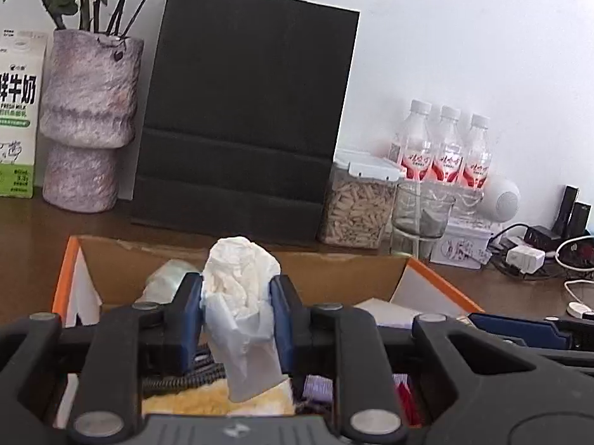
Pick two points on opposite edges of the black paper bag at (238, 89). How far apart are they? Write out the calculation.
Physical size ≈ 24.7 cm
Opposite edges: (153, 74), (341, 108)
Size in pixels = sqrt((341 - 153)^2 + (108 - 74)^2) = 191 px
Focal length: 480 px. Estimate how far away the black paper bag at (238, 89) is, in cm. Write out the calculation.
Depth = focal length * physical size / size in pixels = 480 * 24.7 / 191 = 62.1 cm
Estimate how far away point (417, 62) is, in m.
0.723
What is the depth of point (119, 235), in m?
0.579
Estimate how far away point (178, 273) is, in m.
0.369
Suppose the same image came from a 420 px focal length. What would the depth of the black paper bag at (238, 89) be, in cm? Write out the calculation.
Depth = focal length * physical size / size in pixels = 420 * 24.7 / 191 = 54.3 cm
